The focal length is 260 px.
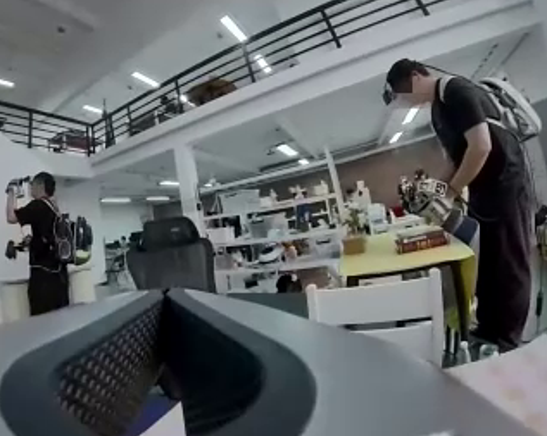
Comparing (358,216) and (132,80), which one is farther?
(132,80)

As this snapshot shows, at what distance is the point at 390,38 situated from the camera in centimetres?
274.4

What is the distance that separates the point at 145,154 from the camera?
3.929 metres

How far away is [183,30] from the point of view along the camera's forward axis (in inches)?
176.94

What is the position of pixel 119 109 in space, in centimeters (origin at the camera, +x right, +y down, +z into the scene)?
(-289.0, -209.9, 413.2)

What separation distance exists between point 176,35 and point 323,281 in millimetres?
5608

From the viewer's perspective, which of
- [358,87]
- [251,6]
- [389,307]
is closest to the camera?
[389,307]

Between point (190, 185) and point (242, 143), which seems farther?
point (242, 143)

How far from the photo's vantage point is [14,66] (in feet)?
11.739

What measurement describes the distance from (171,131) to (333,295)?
3721 millimetres

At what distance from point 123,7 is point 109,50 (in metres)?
1.073

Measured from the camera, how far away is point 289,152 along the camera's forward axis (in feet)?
17.537

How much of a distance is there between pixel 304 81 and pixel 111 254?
6.332 metres

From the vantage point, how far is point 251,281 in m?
4.445

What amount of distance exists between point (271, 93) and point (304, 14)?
1.295 m

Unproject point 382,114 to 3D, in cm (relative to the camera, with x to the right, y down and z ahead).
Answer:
(221.3, -188.6, 504.0)

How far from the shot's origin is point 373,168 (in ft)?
23.838

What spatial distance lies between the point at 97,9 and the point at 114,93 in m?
2.659

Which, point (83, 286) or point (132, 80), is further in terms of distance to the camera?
point (132, 80)

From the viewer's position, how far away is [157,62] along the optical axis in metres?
5.258

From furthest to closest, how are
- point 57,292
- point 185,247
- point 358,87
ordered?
1. point 358,87
2. point 57,292
3. point 185,247

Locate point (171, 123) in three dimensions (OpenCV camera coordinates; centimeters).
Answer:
(-150.6, -145.6, 361.1)

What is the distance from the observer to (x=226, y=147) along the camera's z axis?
15.898ft
